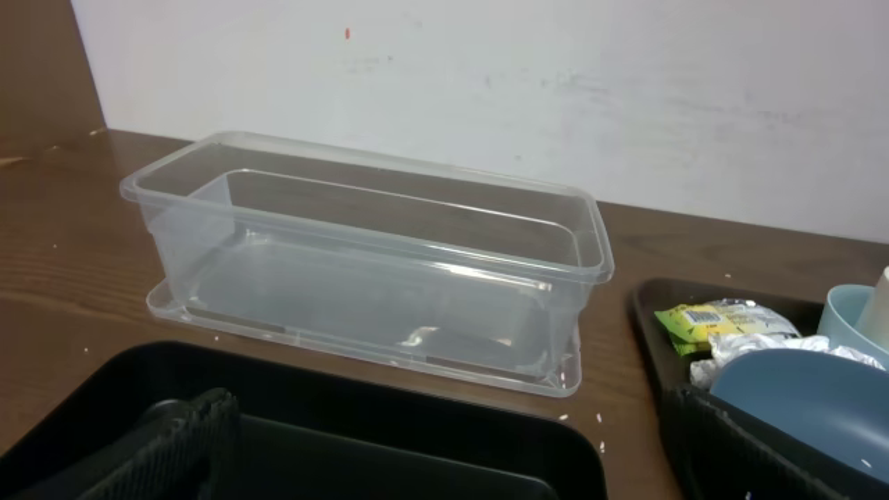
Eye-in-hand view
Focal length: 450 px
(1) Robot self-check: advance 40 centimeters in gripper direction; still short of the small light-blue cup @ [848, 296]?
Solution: no
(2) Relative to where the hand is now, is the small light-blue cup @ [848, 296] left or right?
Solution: right
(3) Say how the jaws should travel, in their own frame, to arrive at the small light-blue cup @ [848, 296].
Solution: right 33.6 centimeters, down 12.7 centimeters and forward 25.0 centimeters
